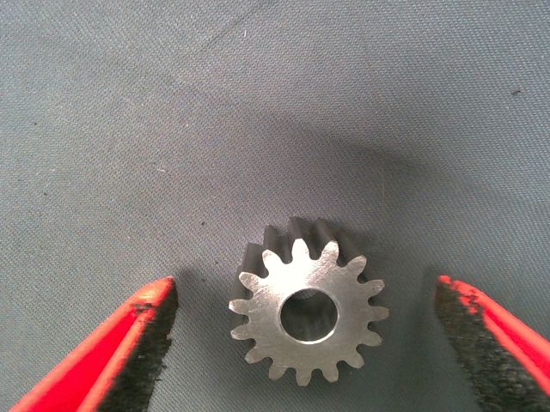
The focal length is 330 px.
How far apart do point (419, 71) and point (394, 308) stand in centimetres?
7.6

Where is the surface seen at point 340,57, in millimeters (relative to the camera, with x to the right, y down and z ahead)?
(18, -43, 98)

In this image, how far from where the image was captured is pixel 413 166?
0.339 feet

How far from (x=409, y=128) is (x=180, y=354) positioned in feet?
0.350

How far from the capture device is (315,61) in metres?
0.098

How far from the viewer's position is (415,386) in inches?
4.55

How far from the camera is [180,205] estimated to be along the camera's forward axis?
10.5cm

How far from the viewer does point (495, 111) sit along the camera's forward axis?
0.332 ft

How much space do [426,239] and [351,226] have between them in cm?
2.5

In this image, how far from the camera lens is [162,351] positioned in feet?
0.272

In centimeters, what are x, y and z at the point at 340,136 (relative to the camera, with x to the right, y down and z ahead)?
(1.9, -2.0, 10.1)

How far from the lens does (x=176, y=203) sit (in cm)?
10.4

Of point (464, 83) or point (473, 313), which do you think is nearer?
point (473, 313)

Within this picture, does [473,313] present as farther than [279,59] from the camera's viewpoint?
No

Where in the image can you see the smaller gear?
(307,314)

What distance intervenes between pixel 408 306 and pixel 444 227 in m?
0.029

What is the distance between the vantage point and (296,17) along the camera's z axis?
9.6 cm

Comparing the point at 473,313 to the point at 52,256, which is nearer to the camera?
the point at 473,313
